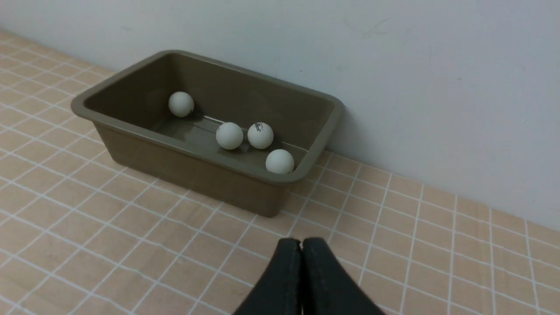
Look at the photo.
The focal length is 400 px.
Query: Tell me the distance from the viewpoint to the spot at pixel (309, 89).
[1] 25 cm
[2] 39 cm
[3] 17 cm
[4] 59 cm
Result: [4] 59 cm
Query: Could you estimate how far the spot at pixel (536, 227) is from the camera?
[1] 118 cm
[2] 56 cm
Result: [2] 56 cm
Query: How far does the spot at pixel (205, 90) lie from the point of view of this shot?
[1] 128 cm
[2] 91 cm
[3] 64 cm
Result: [3] 64 cm
Query: Estimate depth: the spot at pixel (72, 228).
[1] 44 cm
[2] 29 cm
Result: [1] 44 cm
Query: I'd like the distance from the camera to the spot at pixel (163, 18).
[1] 14 cm
[2] 30 cm
[3] 6 cm
[4] 64 cm
Result: [4] 64 cm
Query: Quick one: depth of the spot at pixel (488, 137)?
[1] 5 cm
[2] 11 cm
[3] 53 cm
[4] 25 cm
Result: [3] 53 cm
Query: How far into the scene is the spot at pixel (86, 70), counting from the camera?
[1] 132 cm
[2] 73 cm
Result: [2] 73 cm
Query: Distance of the spot at pixel (86, 70) relative to the spot at pixel (205, 90)?
[1] 54 cm
[2] 114 cm
[3] 26 cm
[4] 12 cm
Result: [3] 26 cm
